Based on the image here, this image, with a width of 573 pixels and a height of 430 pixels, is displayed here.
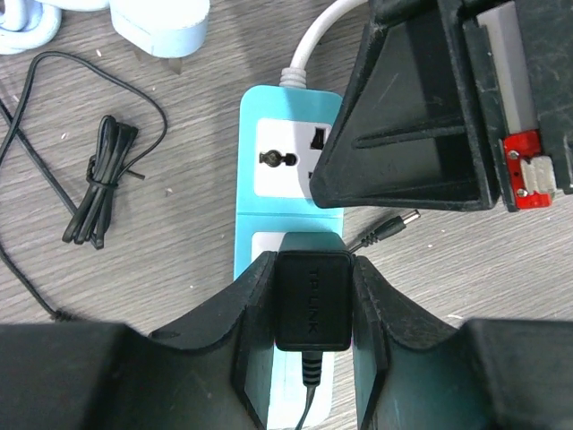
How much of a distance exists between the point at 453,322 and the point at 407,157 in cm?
14.9

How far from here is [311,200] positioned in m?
0.17

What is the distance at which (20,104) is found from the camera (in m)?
0.18

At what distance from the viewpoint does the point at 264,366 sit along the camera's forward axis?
0.11m

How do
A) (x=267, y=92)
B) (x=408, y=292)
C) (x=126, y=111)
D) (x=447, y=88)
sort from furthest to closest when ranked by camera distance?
1. (x=408, y=292)
2. (x=126, y=111)
3. (x=267, y=92)
4. (x=447, y=88)

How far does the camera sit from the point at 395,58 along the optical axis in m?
0.12

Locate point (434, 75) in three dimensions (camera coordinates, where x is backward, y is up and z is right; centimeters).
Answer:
(-11.3, 4.2, 4.5)

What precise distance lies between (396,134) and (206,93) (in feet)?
0.35

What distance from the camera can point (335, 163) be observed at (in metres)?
0.15

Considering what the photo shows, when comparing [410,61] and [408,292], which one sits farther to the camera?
[408,292]

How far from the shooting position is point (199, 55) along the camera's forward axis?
0.19m

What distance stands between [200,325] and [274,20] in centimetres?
16.1

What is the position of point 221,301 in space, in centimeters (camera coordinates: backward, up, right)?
(-9.8, -2.2, -1.6)

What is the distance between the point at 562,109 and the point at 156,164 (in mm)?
174

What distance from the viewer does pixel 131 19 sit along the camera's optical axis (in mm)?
146

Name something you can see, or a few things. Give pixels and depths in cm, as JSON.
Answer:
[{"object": "loose barrel connector", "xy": [391, 228], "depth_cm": 21.2}, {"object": "counter", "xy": [494, 269], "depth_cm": 22.9}, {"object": "black adapter plug", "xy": [313, 309], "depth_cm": 12.8}, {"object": "teal power strip", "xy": [284, 219], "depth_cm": 17.5}]

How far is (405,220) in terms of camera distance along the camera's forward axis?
0.708 feet

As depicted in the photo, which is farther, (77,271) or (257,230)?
(77,271)
